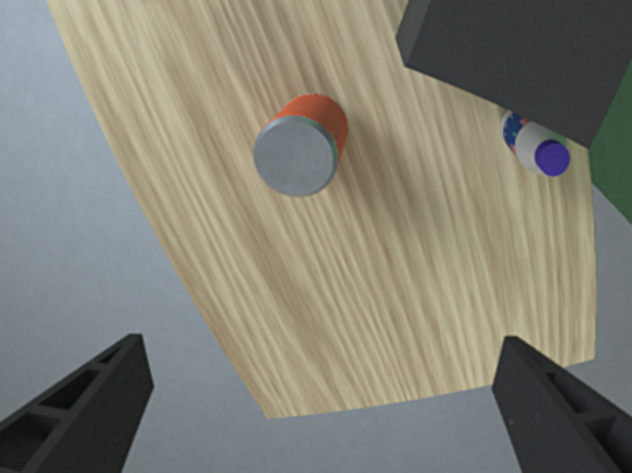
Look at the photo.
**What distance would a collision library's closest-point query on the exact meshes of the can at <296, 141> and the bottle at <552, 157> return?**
approximately 16.1 centimeters

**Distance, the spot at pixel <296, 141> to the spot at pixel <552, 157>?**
approximately 21.8 centimeters

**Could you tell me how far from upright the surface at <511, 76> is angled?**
approximately 90 deg

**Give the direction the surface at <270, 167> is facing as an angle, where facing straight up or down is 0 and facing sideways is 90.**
approximately 0 deg

